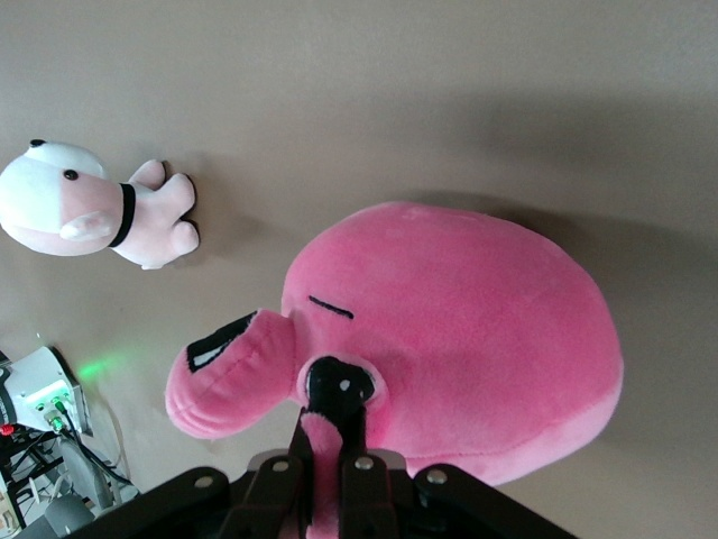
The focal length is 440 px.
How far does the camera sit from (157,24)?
0.46m

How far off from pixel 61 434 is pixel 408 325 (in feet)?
3.65

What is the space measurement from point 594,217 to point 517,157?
0.199 feet

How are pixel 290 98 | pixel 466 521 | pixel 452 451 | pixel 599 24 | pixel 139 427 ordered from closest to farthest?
pixel 466 521
pixel 452 451
pixel 599 24
pixel 290 98
pixel 139 427

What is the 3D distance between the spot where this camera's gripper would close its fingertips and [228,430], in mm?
43

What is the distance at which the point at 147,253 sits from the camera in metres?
0.50

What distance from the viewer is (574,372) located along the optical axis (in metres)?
0.19

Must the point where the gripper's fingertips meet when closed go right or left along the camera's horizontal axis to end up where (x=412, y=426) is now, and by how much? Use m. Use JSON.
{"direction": "right", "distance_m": 0.031}

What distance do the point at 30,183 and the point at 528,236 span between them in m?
0.43

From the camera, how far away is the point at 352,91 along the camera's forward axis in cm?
34.1

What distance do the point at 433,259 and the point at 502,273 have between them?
33 millimetres

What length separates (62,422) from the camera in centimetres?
99.3

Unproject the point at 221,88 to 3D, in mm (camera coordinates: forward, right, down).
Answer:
(427, -139, -181)

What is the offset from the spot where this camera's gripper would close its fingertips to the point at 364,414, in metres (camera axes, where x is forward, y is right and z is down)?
(-0.015, 0.012, -0.011)

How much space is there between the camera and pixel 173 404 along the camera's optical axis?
0.17m

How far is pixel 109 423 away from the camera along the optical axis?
97.4cm

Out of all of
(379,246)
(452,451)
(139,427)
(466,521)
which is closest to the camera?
(466,521)

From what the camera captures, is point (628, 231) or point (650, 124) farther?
point (628, 231)

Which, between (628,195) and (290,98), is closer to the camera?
(628,195)

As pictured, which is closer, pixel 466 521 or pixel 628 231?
pixel 466 521

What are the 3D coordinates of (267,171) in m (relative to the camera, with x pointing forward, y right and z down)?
(0.425, -0.092, -0.098)

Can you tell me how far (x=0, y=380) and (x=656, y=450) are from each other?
1.19m

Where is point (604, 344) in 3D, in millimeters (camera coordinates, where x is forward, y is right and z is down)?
(204, 115, 35)

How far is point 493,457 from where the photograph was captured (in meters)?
0.18

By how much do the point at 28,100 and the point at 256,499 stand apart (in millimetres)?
858

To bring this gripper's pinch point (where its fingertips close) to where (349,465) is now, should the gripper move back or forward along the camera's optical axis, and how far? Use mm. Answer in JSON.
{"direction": "back", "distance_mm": 48}

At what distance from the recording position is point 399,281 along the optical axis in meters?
0.20
